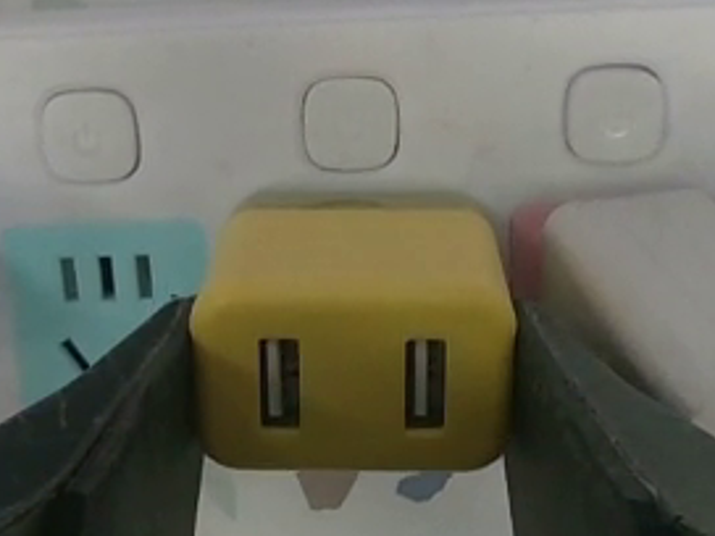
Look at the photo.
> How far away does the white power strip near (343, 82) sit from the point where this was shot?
Somewhere near 16.0 centimeters.
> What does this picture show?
A yellow plug sits between dark gripper fingers in front of a white power strip with a row of buttons, a teal socket on the left and a pale plug on the right.
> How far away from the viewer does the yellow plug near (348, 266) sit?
13.5 centimeters or so.
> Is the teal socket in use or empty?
The teal socket looks empty.
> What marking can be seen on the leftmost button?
It has a faint power symbol.
